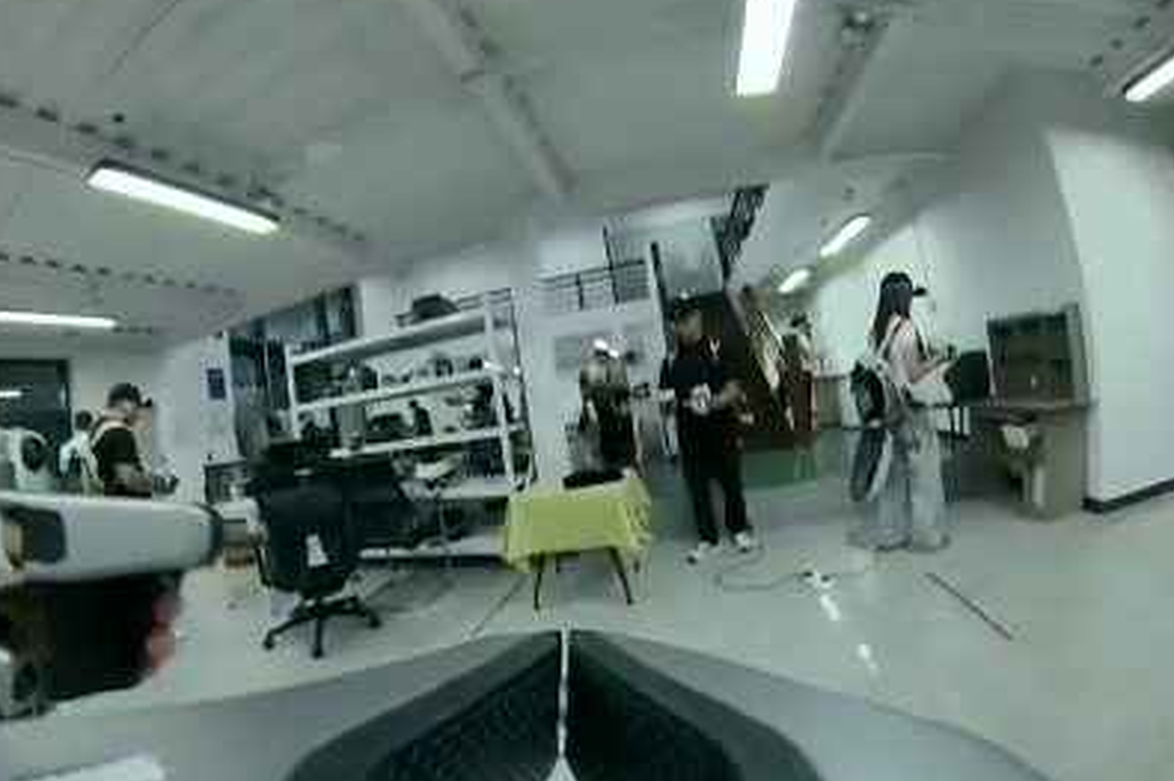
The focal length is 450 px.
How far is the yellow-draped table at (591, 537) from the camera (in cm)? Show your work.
Physical size ≈ 83.4 cm
Opposite edges: (503, 541), (648, 536)
Size in pixels = √((648 - 503)² + (541 - 536)²) = 145 px
Distance = focal length · physical size / size in pixels = 450 · 83.4 / 145 = 258.8 cm
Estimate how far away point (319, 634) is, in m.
2.236
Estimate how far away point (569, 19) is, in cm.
181.5
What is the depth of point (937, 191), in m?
3.206
